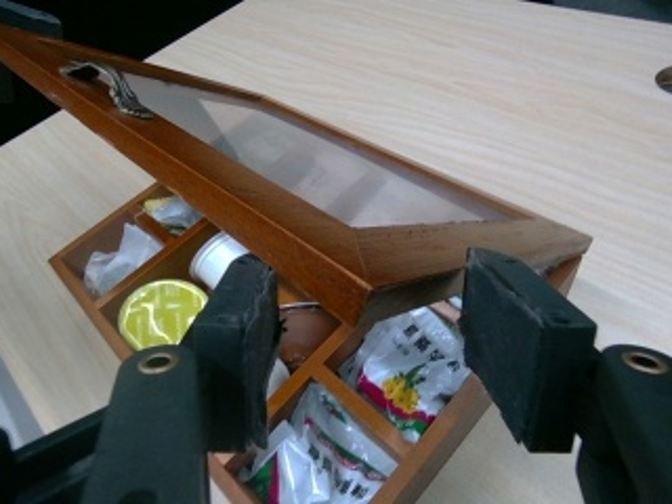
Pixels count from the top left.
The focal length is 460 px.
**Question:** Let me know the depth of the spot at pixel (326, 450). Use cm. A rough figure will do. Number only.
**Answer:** 21

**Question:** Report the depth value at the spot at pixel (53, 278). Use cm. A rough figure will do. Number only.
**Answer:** 37

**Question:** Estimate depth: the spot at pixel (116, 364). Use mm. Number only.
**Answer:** 306

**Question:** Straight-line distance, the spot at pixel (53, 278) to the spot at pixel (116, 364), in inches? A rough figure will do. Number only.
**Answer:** 5

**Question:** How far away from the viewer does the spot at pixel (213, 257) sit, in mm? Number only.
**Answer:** 294

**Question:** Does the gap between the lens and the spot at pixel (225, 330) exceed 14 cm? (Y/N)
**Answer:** N

